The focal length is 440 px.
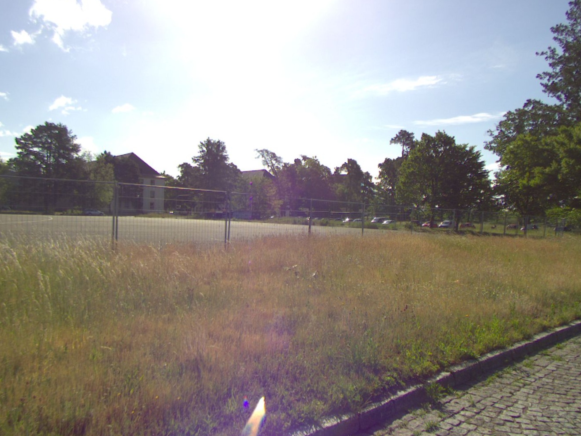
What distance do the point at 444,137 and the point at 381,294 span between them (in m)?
49.9

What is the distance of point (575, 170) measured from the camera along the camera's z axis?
39268 millimetres

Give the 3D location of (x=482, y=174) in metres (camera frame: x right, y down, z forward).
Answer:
(20.76, -4.48, 50.36)

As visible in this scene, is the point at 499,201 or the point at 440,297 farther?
the point at 499,201

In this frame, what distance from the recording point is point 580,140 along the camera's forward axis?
137ft

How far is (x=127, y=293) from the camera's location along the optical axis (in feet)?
18.0

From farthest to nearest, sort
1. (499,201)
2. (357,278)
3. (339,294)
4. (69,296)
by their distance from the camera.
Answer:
(499,201), (357,278), (339,294), (69,296)

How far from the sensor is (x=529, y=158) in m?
44.9

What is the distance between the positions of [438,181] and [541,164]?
12.1 metres

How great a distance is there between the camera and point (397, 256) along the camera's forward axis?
32.1ft

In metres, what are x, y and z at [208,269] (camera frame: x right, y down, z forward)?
(-1.58, 0.96, 8.27)

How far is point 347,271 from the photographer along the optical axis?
780 cm

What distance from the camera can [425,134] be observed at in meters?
54.4

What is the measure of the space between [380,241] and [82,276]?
759 cm

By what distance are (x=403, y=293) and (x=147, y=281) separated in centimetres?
383

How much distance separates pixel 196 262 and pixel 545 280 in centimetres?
665

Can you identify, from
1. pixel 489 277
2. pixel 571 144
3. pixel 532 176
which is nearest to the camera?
pixel 489 277

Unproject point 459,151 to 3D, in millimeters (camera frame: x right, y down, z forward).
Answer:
(18554, -7122, 51000)

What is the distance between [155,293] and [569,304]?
6.94m

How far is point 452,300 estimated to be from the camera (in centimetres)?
644

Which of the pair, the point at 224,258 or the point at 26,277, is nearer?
the point at 26,277

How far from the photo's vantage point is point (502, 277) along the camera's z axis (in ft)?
30.6

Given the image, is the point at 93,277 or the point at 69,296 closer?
the point at 69,296
